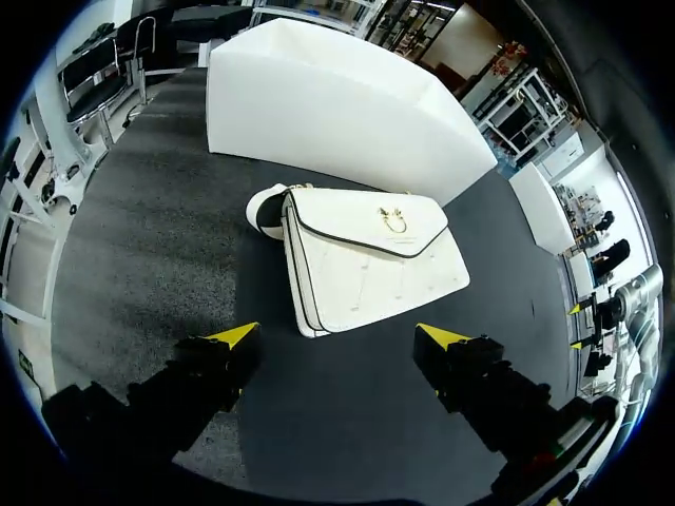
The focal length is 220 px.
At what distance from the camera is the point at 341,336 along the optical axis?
0.219m

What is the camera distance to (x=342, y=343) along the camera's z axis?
21.7cm

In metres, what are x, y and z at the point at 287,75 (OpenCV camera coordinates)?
(-0.047, -0.168, 0.160)

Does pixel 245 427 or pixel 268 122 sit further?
pixel 268 122

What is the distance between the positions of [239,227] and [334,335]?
0.152 meters

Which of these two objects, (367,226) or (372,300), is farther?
(367,226)

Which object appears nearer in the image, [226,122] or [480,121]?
[226,122]

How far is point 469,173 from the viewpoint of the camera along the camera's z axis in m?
0.271

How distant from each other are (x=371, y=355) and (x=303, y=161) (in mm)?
249

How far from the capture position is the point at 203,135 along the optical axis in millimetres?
249

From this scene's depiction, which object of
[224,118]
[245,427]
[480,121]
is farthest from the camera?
[480,121]

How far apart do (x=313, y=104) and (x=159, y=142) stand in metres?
0.233

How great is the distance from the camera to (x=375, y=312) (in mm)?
170

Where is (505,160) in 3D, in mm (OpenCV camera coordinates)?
(2637, -1413, 2540)

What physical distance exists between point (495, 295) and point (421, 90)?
1.527ft

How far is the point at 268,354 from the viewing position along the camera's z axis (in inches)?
7.32

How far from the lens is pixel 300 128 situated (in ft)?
0.733

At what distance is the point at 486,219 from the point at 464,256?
18.4 cm

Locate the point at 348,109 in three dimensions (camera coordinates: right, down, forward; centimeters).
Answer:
(1.2, -14.9, 20.0)

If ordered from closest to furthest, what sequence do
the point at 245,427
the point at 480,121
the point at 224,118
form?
the point at 245,427 < the point at 224,118 < the point at 480,121

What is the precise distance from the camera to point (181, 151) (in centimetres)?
22.7

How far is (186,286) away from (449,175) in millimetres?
356

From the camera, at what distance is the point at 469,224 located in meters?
0.398
